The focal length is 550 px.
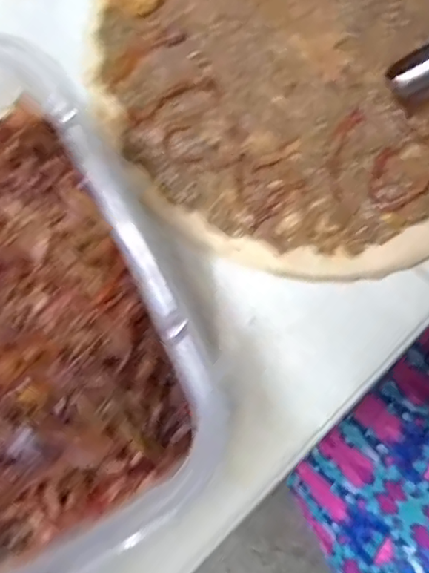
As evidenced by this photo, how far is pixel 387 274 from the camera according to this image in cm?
25.4

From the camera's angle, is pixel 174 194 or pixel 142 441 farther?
pixel 174 194

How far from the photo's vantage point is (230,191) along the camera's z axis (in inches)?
10.42

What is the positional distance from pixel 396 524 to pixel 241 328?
0.23 m

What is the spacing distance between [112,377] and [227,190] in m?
0.10

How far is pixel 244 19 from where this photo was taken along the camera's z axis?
10.90 inches

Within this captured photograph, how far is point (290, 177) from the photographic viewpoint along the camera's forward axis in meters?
0.26

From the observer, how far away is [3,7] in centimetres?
31.4

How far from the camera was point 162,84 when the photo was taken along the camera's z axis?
0.907 ft

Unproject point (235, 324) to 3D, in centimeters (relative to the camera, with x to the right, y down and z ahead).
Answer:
(1.1, 1.7, 26.3)

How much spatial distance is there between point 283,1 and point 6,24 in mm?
153

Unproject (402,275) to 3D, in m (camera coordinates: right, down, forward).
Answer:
(0.091, -0.005, 0.254)

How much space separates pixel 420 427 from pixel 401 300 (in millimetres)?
177

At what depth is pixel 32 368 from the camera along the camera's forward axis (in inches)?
9.17

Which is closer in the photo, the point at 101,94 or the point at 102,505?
the point at 102,505

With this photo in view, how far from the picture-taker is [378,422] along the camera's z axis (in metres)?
0.40

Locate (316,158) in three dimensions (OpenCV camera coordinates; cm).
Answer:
(5.1, -6.3, 26.2)

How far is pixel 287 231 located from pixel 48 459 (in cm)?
13.6

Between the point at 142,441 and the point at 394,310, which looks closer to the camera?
the point at 142,441

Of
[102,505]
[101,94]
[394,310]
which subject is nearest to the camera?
[102,505]

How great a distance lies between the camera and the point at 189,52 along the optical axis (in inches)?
10.96

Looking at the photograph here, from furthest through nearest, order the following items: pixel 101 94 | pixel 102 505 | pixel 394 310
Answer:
pixel 101 94 → pixel 394 310 → pixel 102 505

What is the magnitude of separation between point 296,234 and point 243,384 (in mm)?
74
